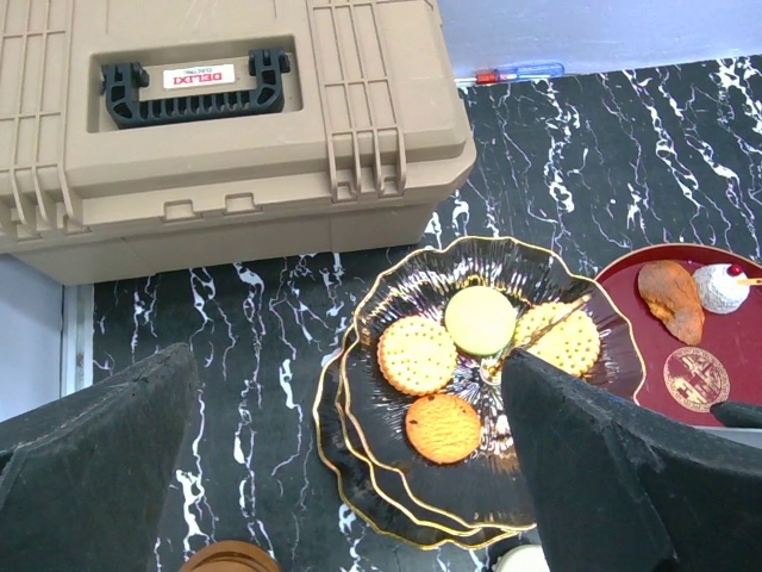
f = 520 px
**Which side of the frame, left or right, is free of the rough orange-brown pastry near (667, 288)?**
Left.

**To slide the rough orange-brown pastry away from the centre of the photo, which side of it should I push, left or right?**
Left.

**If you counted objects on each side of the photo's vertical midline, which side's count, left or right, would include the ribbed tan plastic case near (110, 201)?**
Left.

